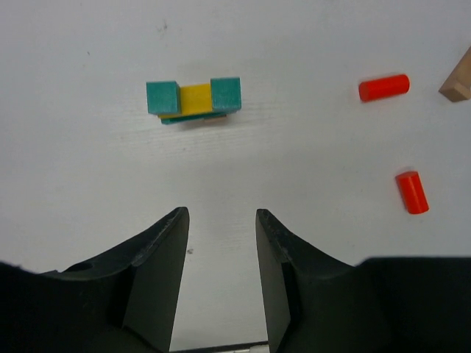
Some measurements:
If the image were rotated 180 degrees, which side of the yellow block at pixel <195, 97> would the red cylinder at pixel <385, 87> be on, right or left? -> left
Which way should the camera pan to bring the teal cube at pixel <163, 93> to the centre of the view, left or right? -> left
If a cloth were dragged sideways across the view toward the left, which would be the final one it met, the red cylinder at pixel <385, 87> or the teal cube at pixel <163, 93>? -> the teal cube
